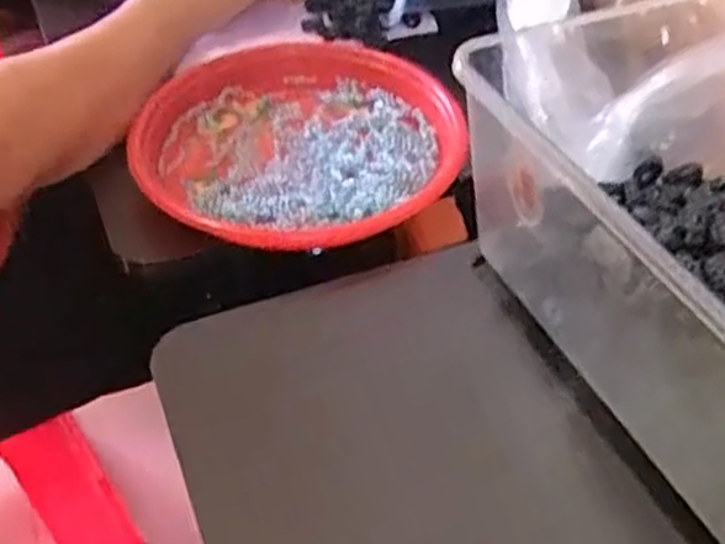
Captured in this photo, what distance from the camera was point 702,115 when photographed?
1.948 feet

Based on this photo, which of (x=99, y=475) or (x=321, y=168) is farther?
(x=99, y=475)

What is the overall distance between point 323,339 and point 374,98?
0.25 metres

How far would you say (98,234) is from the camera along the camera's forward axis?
685 millimetres

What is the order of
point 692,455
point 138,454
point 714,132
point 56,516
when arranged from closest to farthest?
point 692,455
point 714,132
point 56,516
point 138,454

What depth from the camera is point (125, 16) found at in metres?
0.72

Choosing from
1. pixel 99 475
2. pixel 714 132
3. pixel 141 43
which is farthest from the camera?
pixel 99 475

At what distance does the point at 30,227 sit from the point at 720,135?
0.53 metres

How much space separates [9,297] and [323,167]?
1.031 ft

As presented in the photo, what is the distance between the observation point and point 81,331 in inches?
30.44

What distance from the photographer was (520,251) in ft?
1.78

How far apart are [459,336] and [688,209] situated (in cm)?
15.5

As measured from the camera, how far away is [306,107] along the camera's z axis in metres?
0.71

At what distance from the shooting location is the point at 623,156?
593mm

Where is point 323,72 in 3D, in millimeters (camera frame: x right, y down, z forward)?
(-34, -173, 736)

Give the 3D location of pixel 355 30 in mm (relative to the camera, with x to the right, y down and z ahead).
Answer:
(-6, -220, 775)

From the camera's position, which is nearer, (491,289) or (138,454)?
(491,289)

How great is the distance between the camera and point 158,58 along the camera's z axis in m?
0.76

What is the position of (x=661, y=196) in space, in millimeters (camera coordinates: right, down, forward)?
(196, -49, 566)

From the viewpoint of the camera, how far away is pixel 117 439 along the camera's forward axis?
58.90 inches

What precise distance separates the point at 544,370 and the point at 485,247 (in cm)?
8.8
